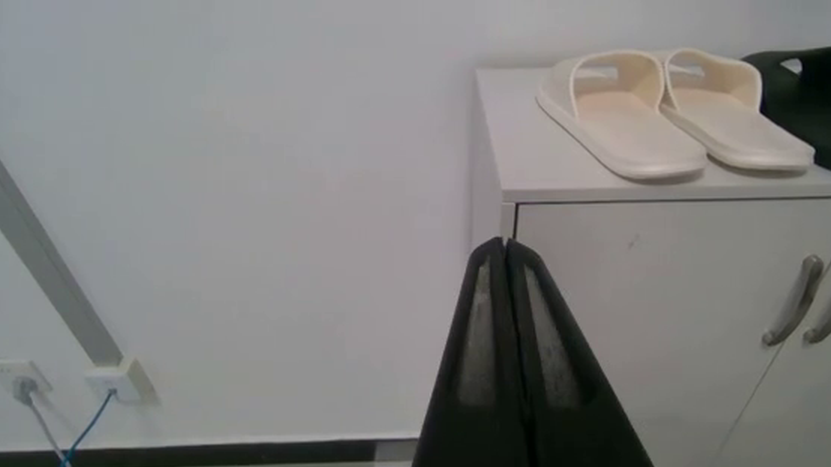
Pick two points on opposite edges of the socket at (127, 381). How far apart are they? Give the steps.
Physical size ≈ 9.0 cm
Edges: (94, 392), (146, 376)
Size in the image = √((146 − 94)² + (392 − 376)²) = 54 px
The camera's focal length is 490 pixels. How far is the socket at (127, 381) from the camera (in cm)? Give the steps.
Depth = focal length × physical size / size in the image = 490 × 9.0 / 54 = 81.7 cm
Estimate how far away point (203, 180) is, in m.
0.665
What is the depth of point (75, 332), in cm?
78.6
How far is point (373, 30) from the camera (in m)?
0.571
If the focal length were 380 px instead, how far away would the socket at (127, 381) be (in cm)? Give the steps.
Depth = focal length × physical size / size in the image = 380 × 9.0 / 54 = 63.3 cm
